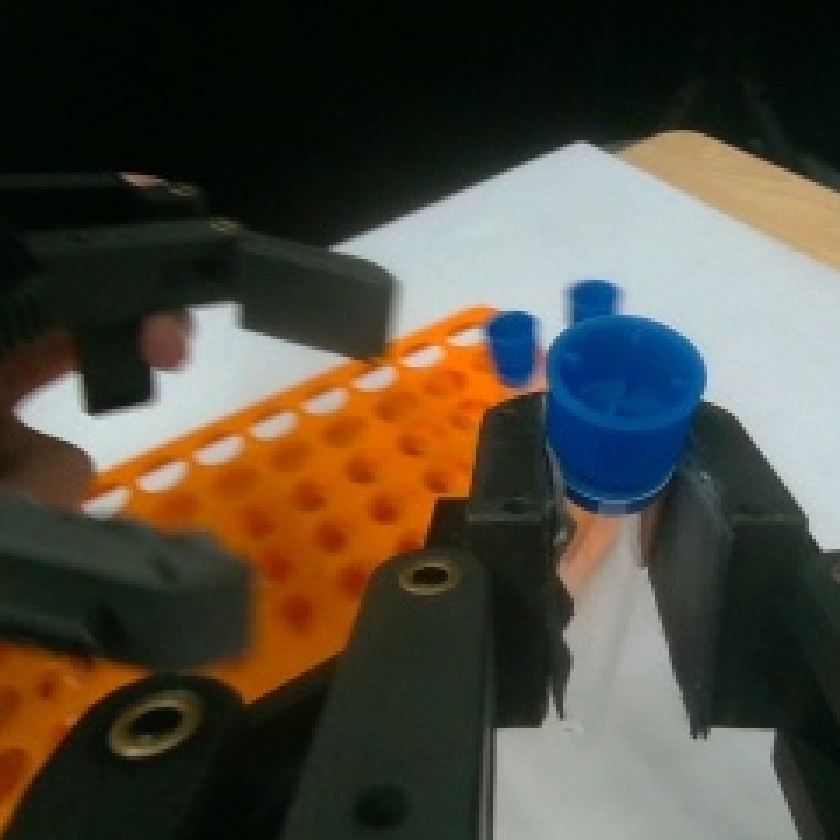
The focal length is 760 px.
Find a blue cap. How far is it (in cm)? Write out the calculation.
Location: (628, 376)
Endpoints: (626, 316), (626, 512)
Size in the image = 512 - 316 = 196 px
Physical size: about 2.0 cm
Depth = focal length * physical size / size in the image = 760 * 2.0 / 196 = 7.8 cm
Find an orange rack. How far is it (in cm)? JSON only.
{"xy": [309, 481], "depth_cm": 28.1}
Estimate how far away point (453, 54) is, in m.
1.152
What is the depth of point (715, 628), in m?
0.073
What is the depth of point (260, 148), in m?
0.980
